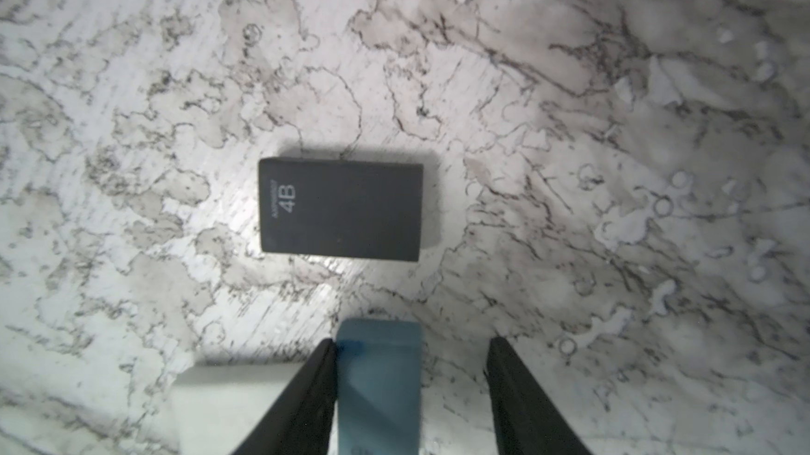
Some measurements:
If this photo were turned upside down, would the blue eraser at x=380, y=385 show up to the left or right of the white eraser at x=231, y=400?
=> Left.
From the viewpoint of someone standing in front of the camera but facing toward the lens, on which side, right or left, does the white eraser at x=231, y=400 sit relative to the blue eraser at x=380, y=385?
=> Right.
